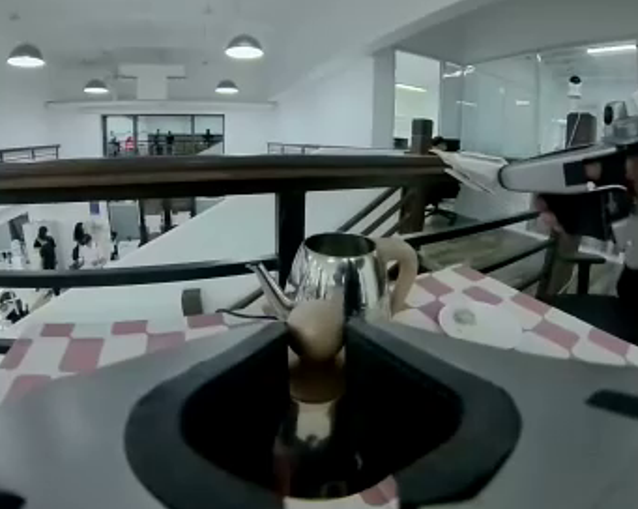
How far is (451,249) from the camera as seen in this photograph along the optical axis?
2.980m

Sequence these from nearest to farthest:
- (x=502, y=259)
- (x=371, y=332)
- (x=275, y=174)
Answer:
(x=371, y=332)
(x=275, y=174)
(x=502, y=259)

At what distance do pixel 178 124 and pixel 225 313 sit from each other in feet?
21.133

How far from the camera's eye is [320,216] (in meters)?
2.327

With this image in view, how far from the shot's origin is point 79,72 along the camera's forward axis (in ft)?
12.575

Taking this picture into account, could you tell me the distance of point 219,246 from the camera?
205.2 centimetres

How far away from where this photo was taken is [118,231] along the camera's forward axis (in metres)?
5.730

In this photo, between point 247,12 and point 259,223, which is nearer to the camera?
point 259,223

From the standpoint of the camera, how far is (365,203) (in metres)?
2.414

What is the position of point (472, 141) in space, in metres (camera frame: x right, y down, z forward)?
(2.421, -1.648, 3.837)

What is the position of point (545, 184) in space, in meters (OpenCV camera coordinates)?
(0.190, -0.048, 0.196)

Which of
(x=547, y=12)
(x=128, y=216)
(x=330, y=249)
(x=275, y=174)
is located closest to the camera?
(x=330, y=249)

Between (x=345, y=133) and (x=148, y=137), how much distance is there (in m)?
4.547

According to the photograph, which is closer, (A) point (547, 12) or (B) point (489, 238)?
(A) point (547, 12)

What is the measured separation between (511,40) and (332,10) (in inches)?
90.07

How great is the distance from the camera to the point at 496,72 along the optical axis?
309.9cm

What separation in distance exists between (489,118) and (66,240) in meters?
8.274

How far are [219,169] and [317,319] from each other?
0.456 meters

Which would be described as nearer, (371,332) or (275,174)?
(371,332)

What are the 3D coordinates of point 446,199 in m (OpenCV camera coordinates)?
(1.984, -0.790, 4.136)

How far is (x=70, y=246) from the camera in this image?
16.212 feet

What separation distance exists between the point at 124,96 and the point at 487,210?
7307mm

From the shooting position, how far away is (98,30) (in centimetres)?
301.0
